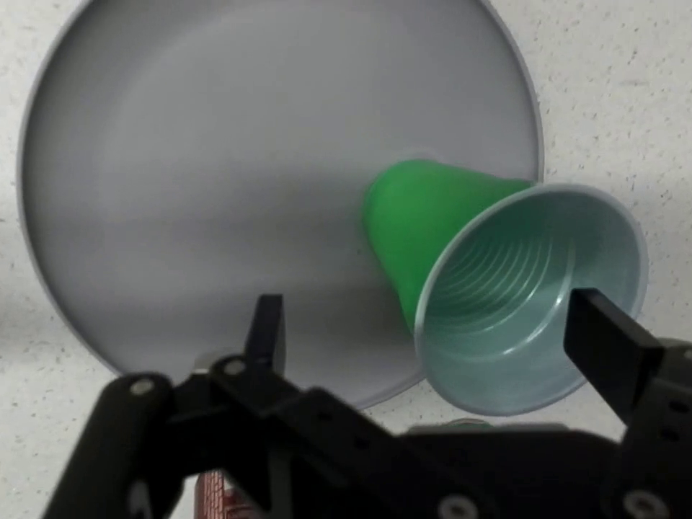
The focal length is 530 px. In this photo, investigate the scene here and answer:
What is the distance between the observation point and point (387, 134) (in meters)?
0.281

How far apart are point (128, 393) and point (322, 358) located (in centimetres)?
22.7

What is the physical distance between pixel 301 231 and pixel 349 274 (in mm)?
40

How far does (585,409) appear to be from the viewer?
15.68 inches

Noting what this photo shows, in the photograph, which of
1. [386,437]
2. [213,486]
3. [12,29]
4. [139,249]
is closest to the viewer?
[386,437]

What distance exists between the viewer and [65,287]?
0.879ft

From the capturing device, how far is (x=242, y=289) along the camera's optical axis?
0.969 ft

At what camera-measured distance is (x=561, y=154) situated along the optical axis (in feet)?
1.023

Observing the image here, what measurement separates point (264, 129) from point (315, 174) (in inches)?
1.40

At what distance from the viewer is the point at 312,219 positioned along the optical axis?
0.951ft

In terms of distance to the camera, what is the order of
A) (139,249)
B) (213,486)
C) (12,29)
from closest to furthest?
(12,29) < (139,249) < (213,486)

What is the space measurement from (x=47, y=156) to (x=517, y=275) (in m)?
0.222

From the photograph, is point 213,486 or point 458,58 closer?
point 458,58

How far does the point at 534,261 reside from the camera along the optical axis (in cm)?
22.7

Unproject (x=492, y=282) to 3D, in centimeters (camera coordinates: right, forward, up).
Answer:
(6.4, 23.3, -1.0)

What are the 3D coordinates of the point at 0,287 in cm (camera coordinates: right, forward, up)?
(-17.9, 26.7, -1.4)

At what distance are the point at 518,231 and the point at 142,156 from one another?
18.0 cm

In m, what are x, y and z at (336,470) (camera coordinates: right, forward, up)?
(-0.001, 0.081, -0.032)

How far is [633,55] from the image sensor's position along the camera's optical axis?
0.297 metres

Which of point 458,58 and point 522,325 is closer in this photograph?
point 522,325

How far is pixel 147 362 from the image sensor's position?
0.297 meters

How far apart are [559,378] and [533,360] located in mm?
13
